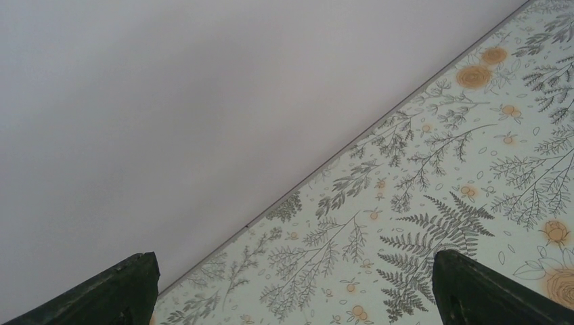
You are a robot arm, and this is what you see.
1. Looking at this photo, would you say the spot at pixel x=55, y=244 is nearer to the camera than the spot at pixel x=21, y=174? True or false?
false
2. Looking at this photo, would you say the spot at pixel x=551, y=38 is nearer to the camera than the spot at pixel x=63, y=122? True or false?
false
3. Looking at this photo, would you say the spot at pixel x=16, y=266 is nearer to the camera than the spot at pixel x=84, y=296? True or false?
false
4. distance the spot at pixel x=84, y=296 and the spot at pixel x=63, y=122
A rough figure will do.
264 mm
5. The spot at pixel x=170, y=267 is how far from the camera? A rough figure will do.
423 mm
